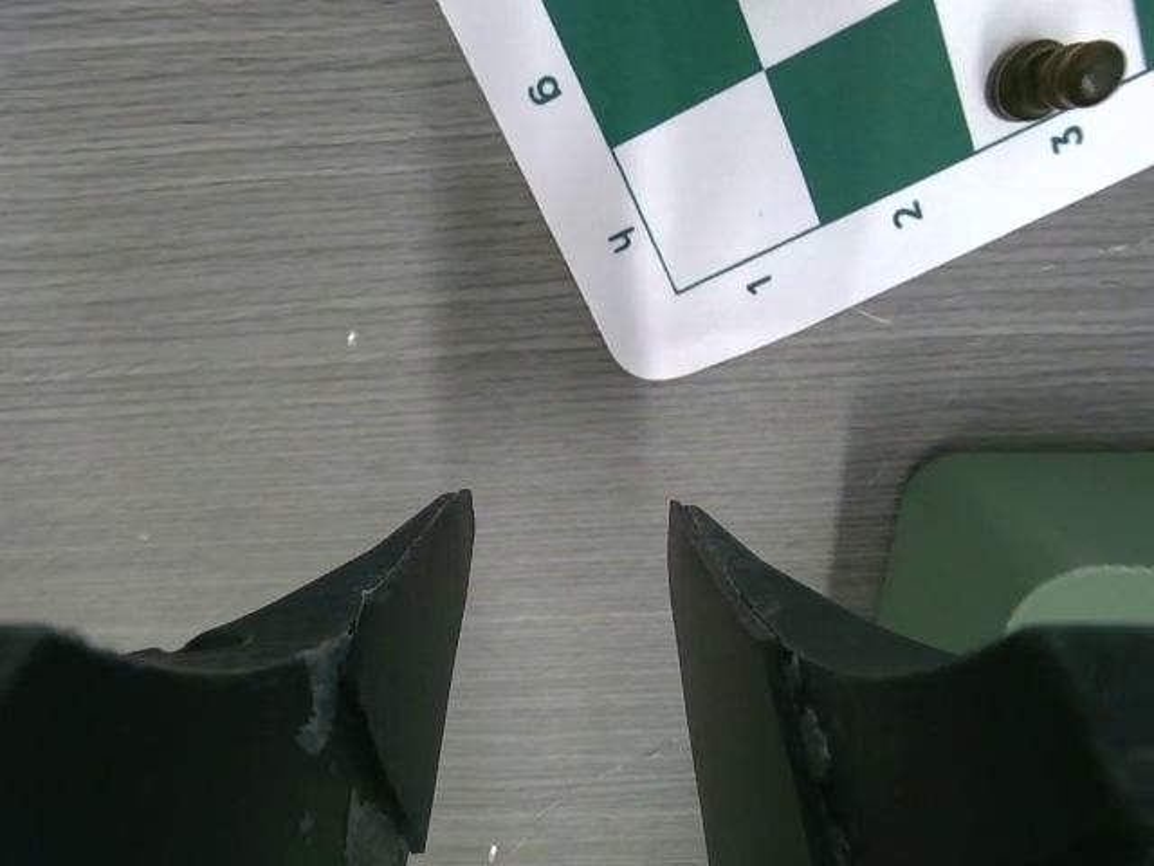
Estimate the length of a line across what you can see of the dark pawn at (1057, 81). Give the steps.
Real size ≈ 1.4 cm
Edges: (1057, 42), (1057, 110)
Size in the image = 110 - 42 = 68 px
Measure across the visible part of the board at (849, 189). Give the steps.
Real size ≈ 13.3 cm
Edges: (532, 189), (1102, 189)
Size in the image = 1102 - 532 = 570 px
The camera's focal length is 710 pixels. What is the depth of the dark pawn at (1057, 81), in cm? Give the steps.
Depth = focal length · real size / size in the image = 710 · 1.4 / 68 = 14.6 cm
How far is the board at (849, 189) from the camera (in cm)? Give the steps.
Depth = focal length · real size / size in the image = 710 · 13.3 / 570 = 16.6 cm
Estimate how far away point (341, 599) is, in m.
0.090
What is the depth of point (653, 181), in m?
0.164
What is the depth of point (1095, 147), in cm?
16.0
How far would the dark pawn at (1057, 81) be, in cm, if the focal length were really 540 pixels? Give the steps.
Depth = focal length · real size / size in the image = 540 · 1.4 / 68 = 11.1 cm
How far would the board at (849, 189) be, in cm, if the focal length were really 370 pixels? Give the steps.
Depth = focal length · real size / size in the image = 370 · 13.3 / 570 = 8.6 cm
